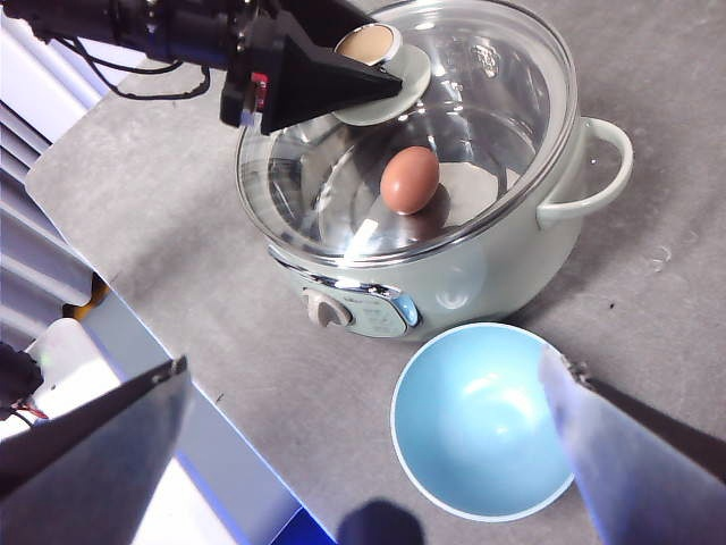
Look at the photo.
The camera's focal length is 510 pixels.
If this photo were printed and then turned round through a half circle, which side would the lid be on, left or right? left
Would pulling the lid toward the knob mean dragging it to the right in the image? no
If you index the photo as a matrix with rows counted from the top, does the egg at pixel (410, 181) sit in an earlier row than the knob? yes
